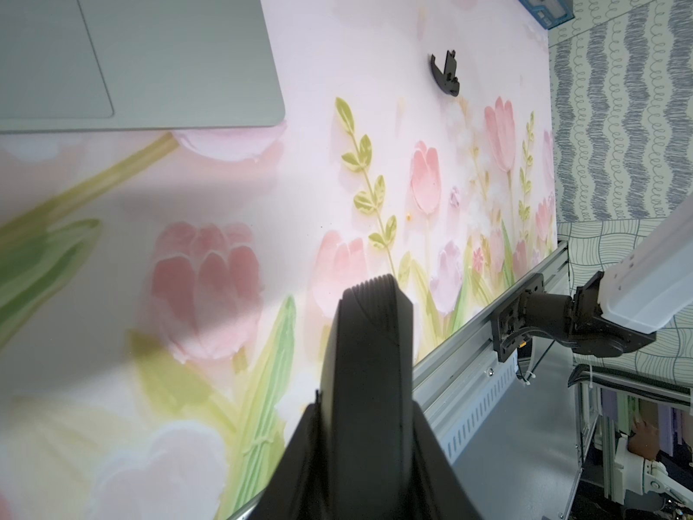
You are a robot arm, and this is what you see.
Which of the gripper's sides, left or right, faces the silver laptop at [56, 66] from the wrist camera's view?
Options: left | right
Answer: left
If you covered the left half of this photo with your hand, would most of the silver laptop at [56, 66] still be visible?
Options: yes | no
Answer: no
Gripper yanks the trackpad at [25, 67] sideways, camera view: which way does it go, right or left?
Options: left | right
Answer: right
